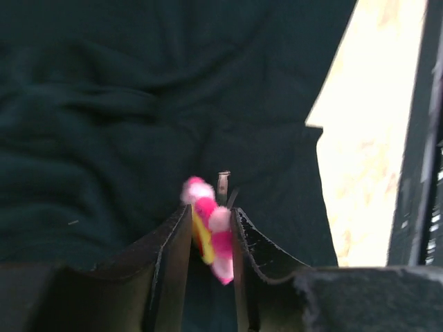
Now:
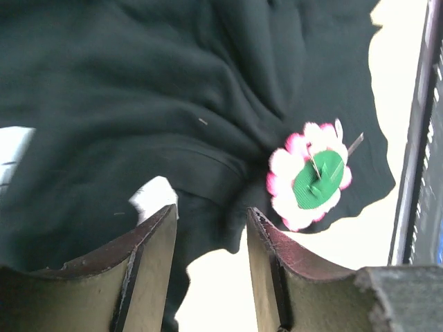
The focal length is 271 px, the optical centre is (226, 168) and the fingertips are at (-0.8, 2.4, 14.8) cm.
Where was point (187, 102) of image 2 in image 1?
[56, 204]
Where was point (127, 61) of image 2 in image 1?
out of view
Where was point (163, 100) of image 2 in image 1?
[31, 205]
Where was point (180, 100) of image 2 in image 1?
[47, 203]
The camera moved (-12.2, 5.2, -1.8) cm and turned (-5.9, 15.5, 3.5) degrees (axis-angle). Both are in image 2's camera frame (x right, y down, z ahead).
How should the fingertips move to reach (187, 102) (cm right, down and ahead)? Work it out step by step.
Match in image 1: (56, 204)
Lens distortion: small
With the camera's turn undone = (56, 204) rotated by (5.9, -15.5, -3.5) degrees = (-65, 197)
Shift in x = -65 - 187 = -252 px
Pixels from centre = -65 - 226 = -291 px
Depth = (focal length · move right - pixels from centre · move ahead) / shift = (271 · (-12.2) - (-291) · (-1.8)) / (-252) = (-3306.2 - 523.8) / (-252) = -3830 / (-252) = 15.2 cm
Right of the camera = (x - centre x) · depth / focal length = (187 - 226) · 15.2 / 271 = -2.2 cm
Down from the camera = (y - centre y) · depth / focal length = (102 - 168) · 15.2 / 271 = -3.7 cm
From the fingertips = (right, down, depth) - fingertips = (-2.2, -3.7, 15.2) - (-0.8, 2.4, 14.8) = (-1.4, -6.1, 0.4) cm
Between the fingers? no
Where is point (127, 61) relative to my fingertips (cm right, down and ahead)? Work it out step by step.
Match in image 1: out of view, so can't triangulate
Depth ≈ 13.0 cm
Right of the camera = (x - centre x) · depth / focal length = (127 - 226) · 13.0 / 271 = -4.7 cm
Down from the camera = (y - centre y) · depth / focal length = (61 - 168) · 13.0 / 271 = -5.1 cm
From the fingertips = (right, down, depth) - fingertips = (-4.7, -5.1, 13.0) - (-0.8, 2.4, 14.8) = (-3.9, -7.5, -1.8) cm
Between the fingers? no
